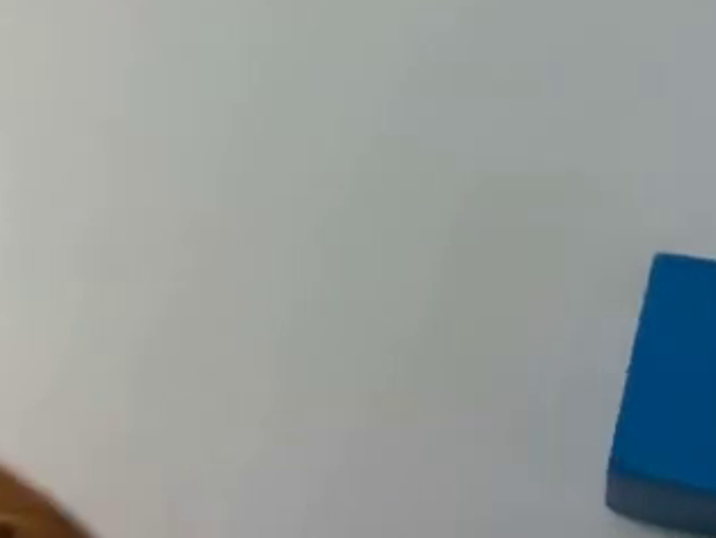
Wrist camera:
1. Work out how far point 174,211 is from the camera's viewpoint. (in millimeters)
392 millimeters.
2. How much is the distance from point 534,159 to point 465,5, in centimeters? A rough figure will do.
5 centimeters.
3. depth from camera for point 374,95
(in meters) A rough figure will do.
0.39 meters.
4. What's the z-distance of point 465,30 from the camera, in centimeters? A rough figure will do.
40 centimeters.
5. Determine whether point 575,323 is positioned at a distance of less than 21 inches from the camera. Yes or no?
Yes.
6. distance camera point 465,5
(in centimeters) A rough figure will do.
40 centimeters.
